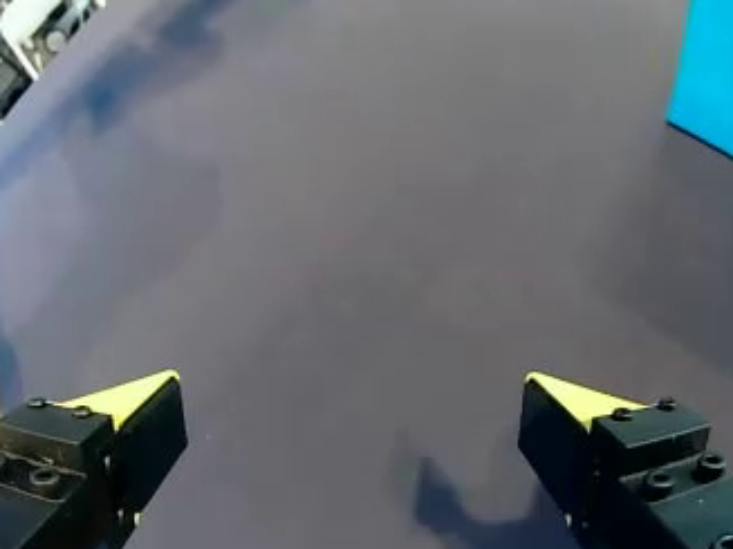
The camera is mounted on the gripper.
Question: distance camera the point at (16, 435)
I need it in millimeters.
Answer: 67 millimeters

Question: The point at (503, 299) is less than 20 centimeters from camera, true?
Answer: no

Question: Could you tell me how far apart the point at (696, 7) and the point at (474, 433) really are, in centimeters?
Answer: 29.0 centimeters

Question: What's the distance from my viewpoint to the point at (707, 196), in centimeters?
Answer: 26.6 centimeters

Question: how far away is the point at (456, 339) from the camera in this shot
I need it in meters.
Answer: 0.301 meters

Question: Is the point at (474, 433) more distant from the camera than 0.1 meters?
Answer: yes

